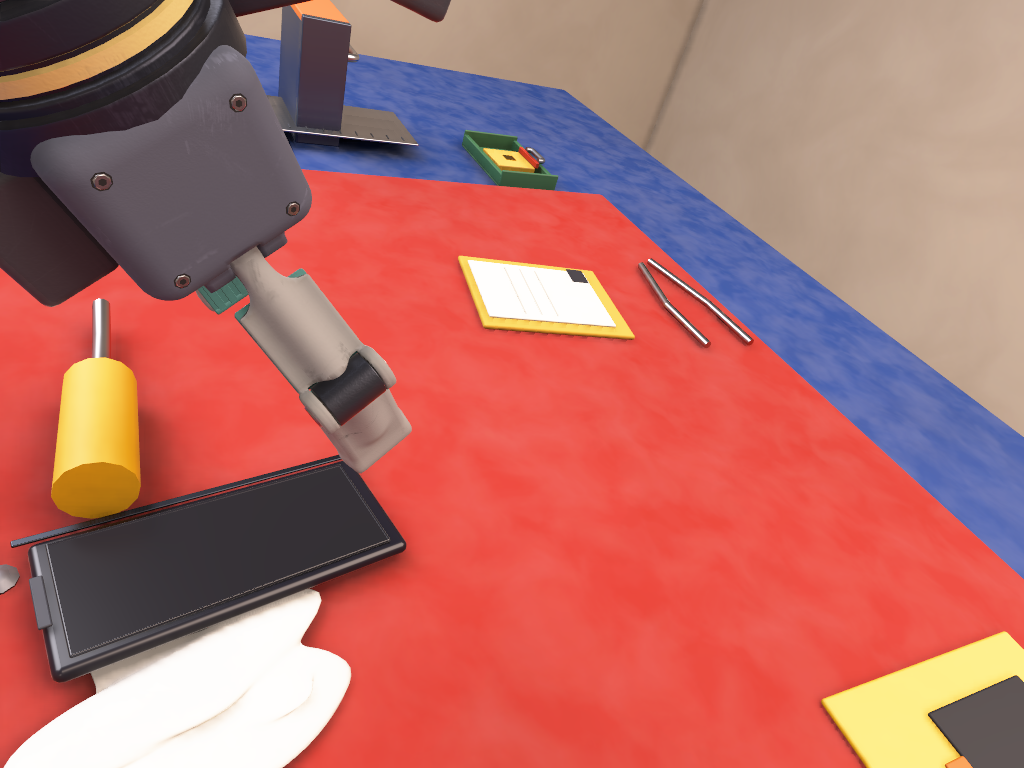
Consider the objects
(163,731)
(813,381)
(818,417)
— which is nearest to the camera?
(163,731)

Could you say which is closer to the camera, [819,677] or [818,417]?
[819,677]

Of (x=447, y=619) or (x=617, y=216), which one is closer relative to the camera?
(x=447, y=619)

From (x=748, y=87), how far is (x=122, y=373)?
9.103 ft

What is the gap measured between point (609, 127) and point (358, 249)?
864 mm

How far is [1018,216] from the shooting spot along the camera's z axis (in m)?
1.816

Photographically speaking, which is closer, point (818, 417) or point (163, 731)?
point (163, 731)

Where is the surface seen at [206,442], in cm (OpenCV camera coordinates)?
(-18.0, 3.4, 38.0)

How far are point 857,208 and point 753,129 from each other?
1.928ft

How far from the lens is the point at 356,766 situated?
0.884ft

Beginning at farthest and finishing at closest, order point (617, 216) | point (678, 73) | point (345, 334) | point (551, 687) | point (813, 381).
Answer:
point (678, 73) → point (617, 216) → point (813, 381) → point (551, 687) → point (345, 334)

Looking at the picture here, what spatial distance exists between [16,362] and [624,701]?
0.400 m

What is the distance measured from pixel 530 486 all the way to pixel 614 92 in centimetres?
283.0

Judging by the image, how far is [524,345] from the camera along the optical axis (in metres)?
0.551

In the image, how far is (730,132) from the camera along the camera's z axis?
8.789 ft

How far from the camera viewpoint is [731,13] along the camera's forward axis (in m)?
2.631

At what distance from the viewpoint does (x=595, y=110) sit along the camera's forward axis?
288.3 cm

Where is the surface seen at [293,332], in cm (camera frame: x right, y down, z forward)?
(-6.2, -1.5, 18.4)

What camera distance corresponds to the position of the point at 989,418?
735 millimetres

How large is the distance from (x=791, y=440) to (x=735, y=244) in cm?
49.5

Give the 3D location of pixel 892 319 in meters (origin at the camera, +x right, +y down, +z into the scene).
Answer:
(1.266, -0.215, 2.147)

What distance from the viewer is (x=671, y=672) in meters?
0.343

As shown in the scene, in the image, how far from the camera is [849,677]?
372 millimetres
